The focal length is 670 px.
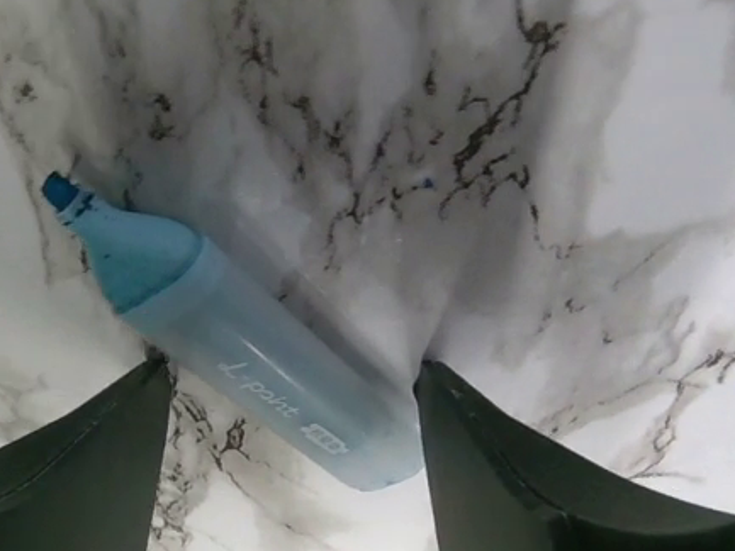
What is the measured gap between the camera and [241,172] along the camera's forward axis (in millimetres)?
112

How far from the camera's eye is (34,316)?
0.133 m

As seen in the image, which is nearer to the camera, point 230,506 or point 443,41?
point 443,41

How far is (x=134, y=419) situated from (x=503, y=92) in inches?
3.29

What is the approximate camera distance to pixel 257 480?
17.9 cm

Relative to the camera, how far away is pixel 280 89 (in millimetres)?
103

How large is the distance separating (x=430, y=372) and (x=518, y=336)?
0.022 meters

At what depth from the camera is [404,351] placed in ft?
0.474

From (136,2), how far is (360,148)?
1.58 inches

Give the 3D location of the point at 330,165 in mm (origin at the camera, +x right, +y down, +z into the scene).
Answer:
(-6, -18, 112)

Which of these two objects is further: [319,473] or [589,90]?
[319,473]

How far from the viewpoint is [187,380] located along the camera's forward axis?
149 mm

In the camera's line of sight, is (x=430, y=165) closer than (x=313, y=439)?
Yes

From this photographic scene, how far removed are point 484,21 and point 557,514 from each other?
0.067m

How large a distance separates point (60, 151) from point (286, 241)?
0.042 m

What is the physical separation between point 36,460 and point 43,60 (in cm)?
5.9

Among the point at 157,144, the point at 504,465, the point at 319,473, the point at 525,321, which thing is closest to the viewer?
the point at 504,465

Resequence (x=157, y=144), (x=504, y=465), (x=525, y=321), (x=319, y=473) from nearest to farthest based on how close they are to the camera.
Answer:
(x=504, y=465) → (x=157, y=144) → (x=525, y=321) → (x=319, y=473)

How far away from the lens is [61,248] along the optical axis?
12.2 cm

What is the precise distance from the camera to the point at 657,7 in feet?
0.319

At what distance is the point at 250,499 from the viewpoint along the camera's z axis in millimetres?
185

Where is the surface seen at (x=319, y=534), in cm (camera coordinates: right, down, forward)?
(-1.5, 8.0, 20.0)

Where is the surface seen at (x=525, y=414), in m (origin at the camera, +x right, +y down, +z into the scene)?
(0.038, 0.034, 0.161)
